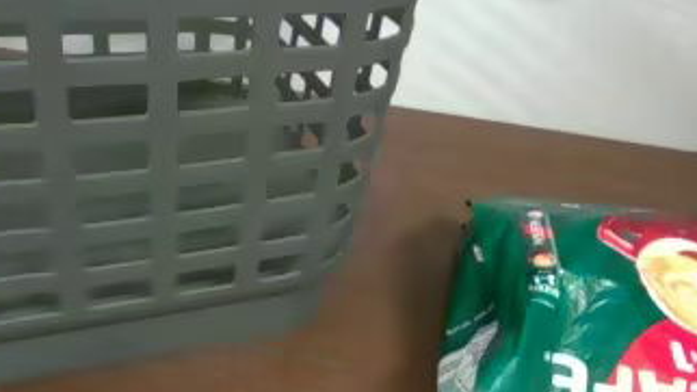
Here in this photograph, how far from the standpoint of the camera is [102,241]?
0.27 meters

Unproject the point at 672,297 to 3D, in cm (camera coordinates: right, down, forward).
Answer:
(13.9, 4.4, 30.2)

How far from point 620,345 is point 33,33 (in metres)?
0.24

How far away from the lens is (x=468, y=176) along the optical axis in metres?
0.52

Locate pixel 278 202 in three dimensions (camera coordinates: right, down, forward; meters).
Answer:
(-0.029, 0.003, 0.296)

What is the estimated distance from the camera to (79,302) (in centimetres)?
28.7

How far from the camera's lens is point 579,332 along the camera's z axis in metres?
0.28

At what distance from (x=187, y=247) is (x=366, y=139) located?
0.09 metres

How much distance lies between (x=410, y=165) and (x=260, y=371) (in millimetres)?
240

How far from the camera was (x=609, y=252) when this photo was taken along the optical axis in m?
0.31

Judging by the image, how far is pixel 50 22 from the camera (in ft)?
0.69

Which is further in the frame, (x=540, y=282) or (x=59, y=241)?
(x=540, y=282)

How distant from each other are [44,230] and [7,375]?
8.3 cm

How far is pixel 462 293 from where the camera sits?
1.076 feet

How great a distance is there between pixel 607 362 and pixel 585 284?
33 mm

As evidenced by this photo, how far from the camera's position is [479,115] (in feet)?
2.04

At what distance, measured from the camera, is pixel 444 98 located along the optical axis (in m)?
0.62

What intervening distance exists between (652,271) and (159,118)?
0.22 m

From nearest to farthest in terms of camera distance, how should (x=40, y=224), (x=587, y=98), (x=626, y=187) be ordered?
(x=40, y=224) → (x=626, y=187) → (x=587, y=98)

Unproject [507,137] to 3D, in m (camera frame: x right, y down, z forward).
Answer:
(0.135, -0.050, 0.593)

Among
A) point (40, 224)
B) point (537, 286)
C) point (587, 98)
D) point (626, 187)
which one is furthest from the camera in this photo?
point (587, 98)

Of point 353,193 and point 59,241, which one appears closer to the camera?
point 59,241

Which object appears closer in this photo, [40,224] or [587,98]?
[40,224]
